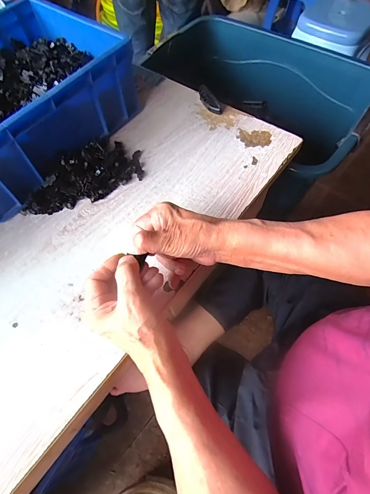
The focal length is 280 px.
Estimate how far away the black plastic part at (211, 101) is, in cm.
52.5
